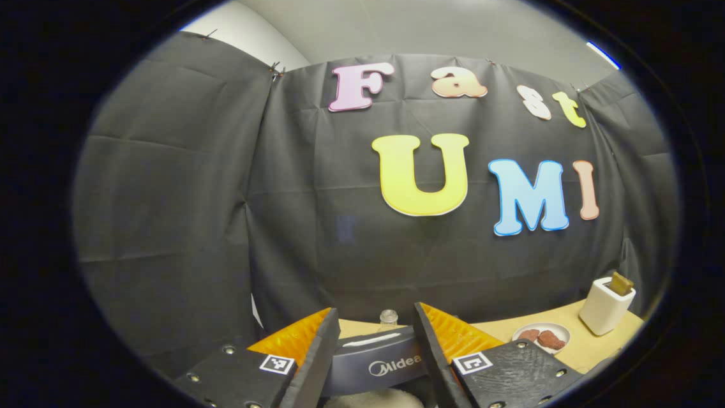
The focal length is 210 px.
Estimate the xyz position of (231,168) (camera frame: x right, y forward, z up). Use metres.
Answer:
(-0.549, 0.719, 0.176)

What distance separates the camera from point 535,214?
1.897 ft

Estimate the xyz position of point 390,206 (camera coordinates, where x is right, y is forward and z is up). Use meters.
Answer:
(0.097, 0.690, -0.010)

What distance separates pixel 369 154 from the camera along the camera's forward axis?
0.736m

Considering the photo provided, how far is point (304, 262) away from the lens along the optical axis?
73.1cm

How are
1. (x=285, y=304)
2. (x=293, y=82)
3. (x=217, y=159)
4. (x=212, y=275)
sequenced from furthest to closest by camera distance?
1. (x=293, y=82)
2. (x=285, y=304)
3. (x=217, y=159)
4. (x=212, y=275)

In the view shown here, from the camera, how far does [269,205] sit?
0.768 metres

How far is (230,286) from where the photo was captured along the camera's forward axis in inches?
23.90

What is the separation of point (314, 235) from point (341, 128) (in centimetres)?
49.3

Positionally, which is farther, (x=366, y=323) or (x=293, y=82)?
(x=293, y=82)

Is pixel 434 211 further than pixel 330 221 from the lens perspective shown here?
No

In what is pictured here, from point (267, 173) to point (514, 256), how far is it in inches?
41.85

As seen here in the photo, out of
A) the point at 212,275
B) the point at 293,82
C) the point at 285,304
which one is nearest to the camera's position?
the point at 212,275

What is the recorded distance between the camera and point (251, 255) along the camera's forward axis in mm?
751

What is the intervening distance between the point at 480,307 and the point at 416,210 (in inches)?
20.08

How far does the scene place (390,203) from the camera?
2.263ft

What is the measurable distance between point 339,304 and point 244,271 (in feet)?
1.367

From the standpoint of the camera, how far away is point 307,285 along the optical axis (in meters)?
0.727

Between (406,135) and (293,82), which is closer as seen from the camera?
(406,135)

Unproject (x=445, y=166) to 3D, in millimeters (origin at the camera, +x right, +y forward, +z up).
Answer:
(292, 666, 154)

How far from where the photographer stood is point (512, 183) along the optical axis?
617 mm

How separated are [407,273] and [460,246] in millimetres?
218

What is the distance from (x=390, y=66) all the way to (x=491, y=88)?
1.665ft
